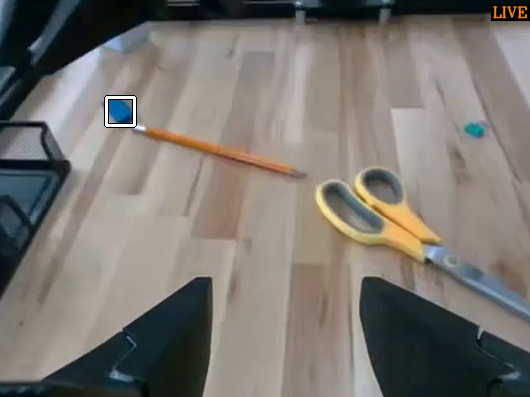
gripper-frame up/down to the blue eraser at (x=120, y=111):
up: 1.3 centimeters
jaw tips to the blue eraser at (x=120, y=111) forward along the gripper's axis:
36.3 centimeters
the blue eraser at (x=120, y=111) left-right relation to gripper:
left
